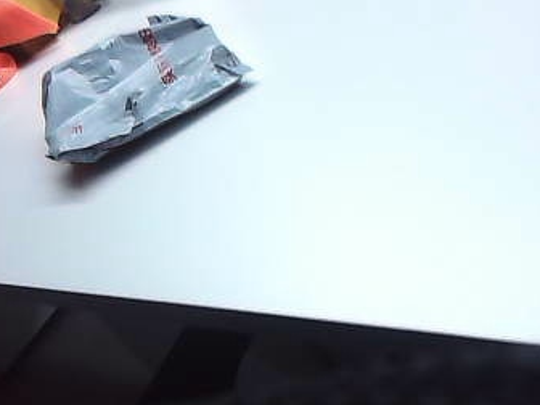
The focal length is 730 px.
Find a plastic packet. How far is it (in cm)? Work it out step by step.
Location: (145, 77)
Edges: (45, 130), (217, 40)
Size in pixels = √((217 - 45)² + (130 - 40)²) = 194 px
Physical size ≈ 21.9 cm
Distance = focal length · physical size / size in pixels = 730 · 21.9 / 194 = 82.4 cm
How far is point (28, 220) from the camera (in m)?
0.780
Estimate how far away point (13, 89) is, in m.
1.274
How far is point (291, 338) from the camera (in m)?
0.471
